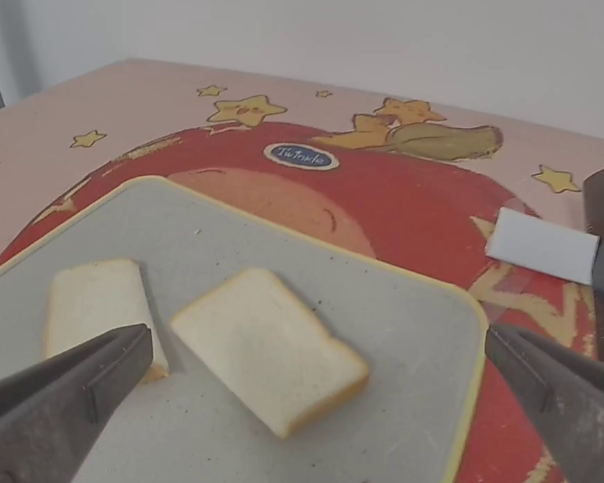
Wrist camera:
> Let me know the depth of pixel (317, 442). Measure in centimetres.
I'd say 13.8 centimetres.
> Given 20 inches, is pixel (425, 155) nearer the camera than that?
yes
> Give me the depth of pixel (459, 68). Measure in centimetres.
I'd say 33.7 centimetres.
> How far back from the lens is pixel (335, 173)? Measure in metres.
0.277 metres from the camera.
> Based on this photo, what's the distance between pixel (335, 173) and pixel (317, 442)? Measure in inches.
Best guess: 7.6 inches.
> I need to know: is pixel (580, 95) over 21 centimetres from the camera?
yes
